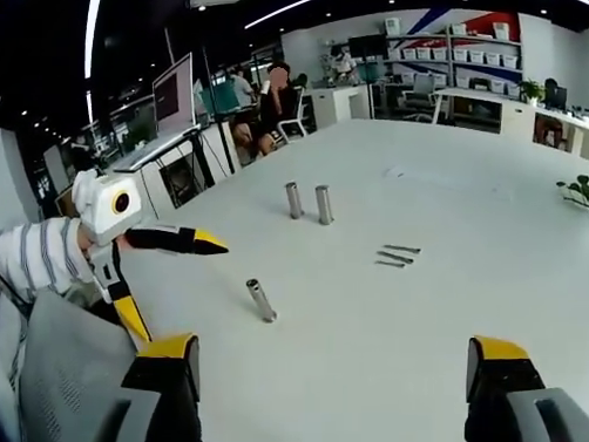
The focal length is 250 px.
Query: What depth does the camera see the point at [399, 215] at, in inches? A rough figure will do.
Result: Roughly 16in.
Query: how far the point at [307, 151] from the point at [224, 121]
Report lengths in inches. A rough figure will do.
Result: About 58in.
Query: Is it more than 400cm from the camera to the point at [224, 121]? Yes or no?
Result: No.
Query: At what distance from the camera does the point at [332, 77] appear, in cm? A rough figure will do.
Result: Roughly 399cm.
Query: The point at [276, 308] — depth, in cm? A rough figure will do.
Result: Around 29cm.
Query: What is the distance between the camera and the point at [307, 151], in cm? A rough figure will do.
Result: Roughly 78cm from the viewpoint.
